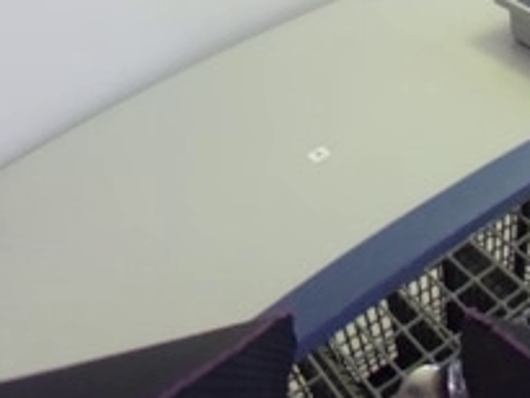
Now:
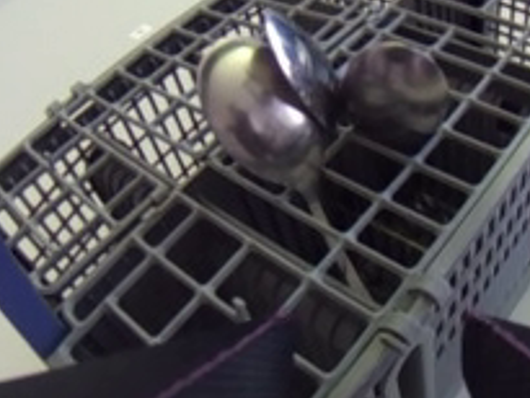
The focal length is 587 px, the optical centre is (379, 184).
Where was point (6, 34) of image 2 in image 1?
[191, 108]
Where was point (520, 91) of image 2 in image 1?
out of view
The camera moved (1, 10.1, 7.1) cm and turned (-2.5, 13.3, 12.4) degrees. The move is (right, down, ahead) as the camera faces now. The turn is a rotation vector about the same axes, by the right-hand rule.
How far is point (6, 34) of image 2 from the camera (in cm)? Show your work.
Match in image 1: (191, 108)
Lens distortion: too large to triangulate
Estimated depth ≈ 48.5 cm
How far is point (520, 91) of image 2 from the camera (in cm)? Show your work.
Match in image 1: out of view, so can't triangulate
Estimated depth ≈ 17.7 cm
